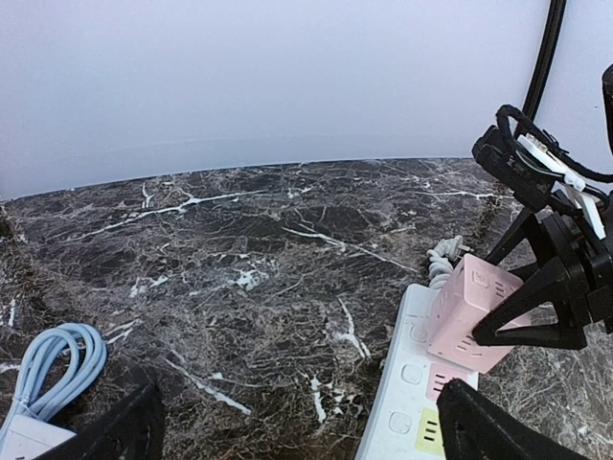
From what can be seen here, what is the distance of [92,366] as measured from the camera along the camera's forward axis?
8.50 inches

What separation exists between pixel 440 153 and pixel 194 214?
545mm

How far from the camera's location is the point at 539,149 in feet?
0.502

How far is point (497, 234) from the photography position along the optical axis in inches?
17.27

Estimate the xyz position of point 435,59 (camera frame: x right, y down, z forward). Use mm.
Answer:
(261, -328, 534)

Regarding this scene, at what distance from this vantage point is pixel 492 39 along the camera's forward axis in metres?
0.535

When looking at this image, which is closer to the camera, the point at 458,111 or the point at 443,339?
the point at 443,339

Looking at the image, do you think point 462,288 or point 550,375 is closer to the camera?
point 462,288

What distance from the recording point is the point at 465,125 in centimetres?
65.1

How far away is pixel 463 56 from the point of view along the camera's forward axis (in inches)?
21.36

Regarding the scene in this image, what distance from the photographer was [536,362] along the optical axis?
0.262 meters

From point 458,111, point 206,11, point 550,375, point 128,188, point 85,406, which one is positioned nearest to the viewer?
point 85,406

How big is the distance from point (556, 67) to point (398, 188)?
0.594 meters

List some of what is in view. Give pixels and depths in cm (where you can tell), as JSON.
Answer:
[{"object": "cube", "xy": [474, 311], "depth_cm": 18.9}, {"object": "strip", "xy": [407, 407], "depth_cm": 20.2}, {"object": "light blue cable", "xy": [57, 359]}]

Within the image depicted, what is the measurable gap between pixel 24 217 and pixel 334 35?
55.5 cm

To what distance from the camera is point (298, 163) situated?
0.548m

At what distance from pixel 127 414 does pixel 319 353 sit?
21.8 centimetres

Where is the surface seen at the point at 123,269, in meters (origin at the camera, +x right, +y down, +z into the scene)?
(-0.190, 0.042, 0.320)
